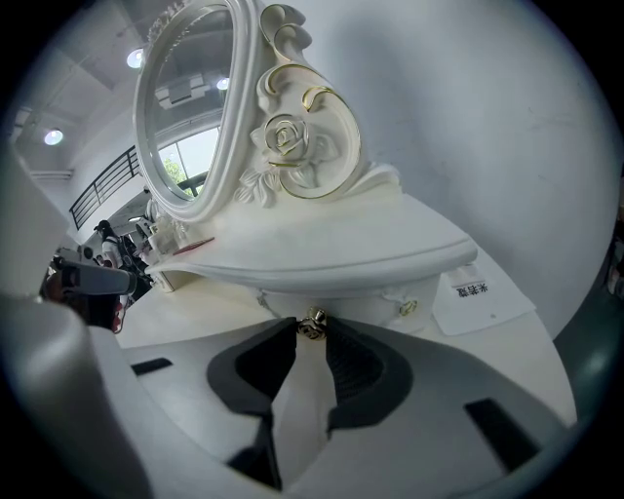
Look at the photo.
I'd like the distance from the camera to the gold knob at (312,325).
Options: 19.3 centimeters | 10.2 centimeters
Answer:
10.2 centimeters
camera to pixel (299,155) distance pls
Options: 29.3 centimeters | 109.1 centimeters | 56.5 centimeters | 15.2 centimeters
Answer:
15.2 centimeters
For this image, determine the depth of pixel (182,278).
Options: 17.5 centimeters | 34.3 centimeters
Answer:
34.3 centimeters
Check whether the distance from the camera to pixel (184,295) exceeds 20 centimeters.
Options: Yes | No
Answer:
Yes
